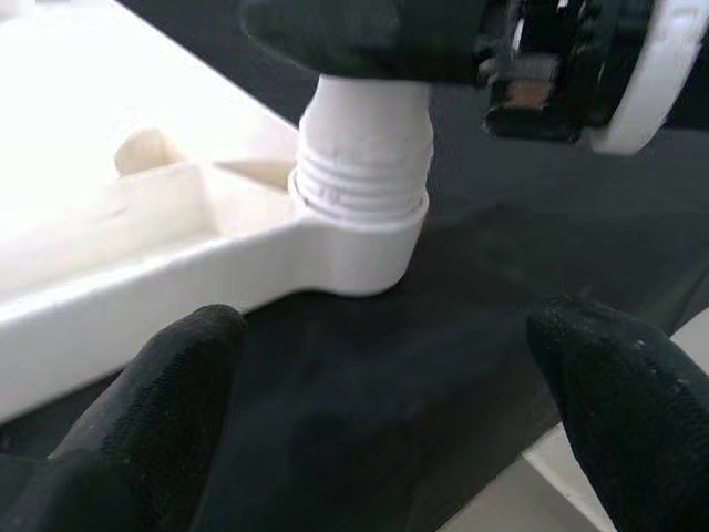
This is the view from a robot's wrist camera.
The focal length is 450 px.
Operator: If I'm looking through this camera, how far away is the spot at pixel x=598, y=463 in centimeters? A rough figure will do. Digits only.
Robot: 8
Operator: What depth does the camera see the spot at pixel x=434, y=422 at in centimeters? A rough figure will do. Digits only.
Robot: 16
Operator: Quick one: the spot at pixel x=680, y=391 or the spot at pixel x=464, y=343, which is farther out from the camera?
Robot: spot at pixel x=464, y=343
